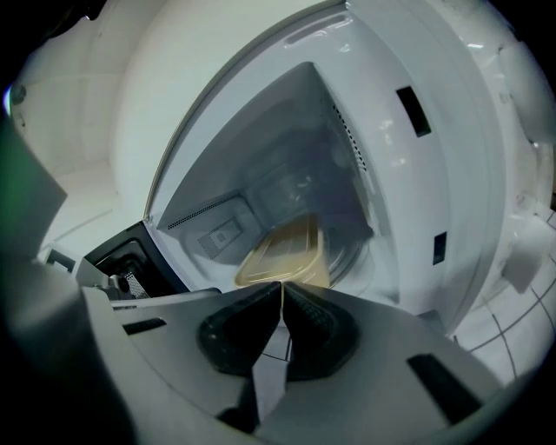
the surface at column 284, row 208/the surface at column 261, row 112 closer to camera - the surface at column 261, row 112
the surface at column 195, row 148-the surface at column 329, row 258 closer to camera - the surface at column 195, row 148
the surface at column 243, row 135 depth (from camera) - 91 mm
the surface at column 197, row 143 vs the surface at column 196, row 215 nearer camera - the surface at column 197, row 143
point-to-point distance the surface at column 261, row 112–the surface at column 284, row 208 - 319 mm
